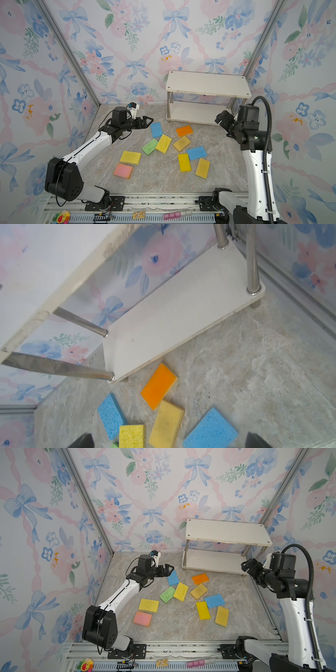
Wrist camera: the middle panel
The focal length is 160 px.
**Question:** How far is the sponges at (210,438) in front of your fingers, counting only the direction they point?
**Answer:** ~19.1 centimetres

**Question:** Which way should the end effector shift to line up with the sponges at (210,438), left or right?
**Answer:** right

